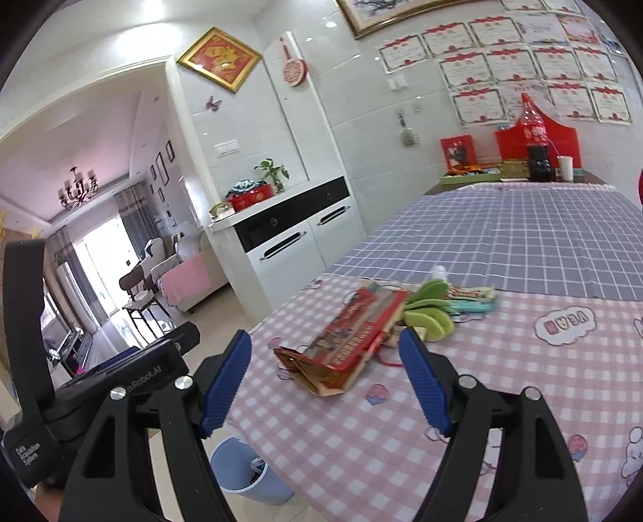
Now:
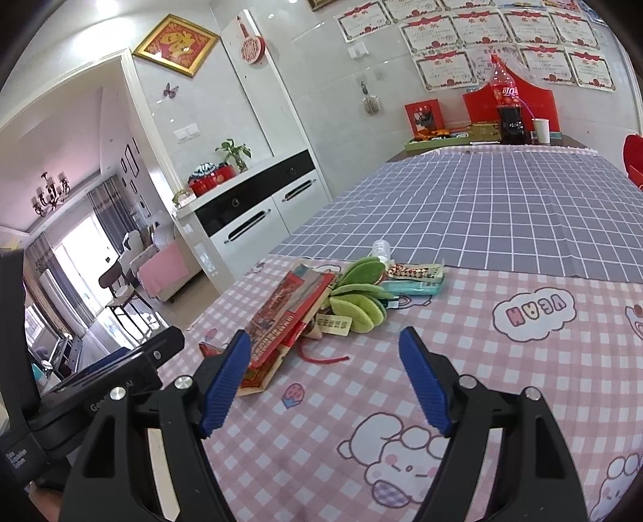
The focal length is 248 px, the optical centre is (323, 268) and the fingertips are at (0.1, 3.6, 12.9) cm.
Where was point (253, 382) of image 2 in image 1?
[335, 384]
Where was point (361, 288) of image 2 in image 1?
[436, 302]
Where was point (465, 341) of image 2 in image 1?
[515, 346]
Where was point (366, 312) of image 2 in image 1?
[439, 323]
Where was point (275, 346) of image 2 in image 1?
[358, 351]
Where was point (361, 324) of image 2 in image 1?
[433, 333]
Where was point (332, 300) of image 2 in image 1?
[408, 313]
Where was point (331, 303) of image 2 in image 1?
[406, 316]
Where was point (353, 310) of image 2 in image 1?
[428, 321]
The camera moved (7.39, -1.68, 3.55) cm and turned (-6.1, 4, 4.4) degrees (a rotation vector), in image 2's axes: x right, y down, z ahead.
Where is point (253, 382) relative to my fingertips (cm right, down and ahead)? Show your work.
In image 1: (335, 384)
Lens distortion: too large to triangulate
Estimated depth ≈ 22.1 cm
Right of the camera ≈ -7.0 cm
Down from the camera ≈ 11.3 cm
Offset = (right, down, depth) − fingertips = (-7.0, 11.3, 22.1) − (0.1, 3.6, 12.9) = (-7.1, 7.7, 9.2) cm
If I closed now, would that point be between the fingertips? no
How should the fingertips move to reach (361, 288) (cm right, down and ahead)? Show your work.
In image 1: (436, 302)
Lens distortion: too large to triangulate
Estimated depth ≈ 23.3 cm
Right of the camera = (x − centre x) × depth / focal length = (361 − 323) × 23.3 / 248 = 3.6 cm
Down from the camera = (y − centre y) × depth / focal length = (288 − 268) × 23.3 / 248 = 1.9 cm
Offset = (right, down, depth) − fingertips = (3.6, 1.9, 23.3) − (0.1, 3.6, 12.9) = (3.5, -1.7, 10.4) cm
If I closed now, would that point be between the fingertips? no
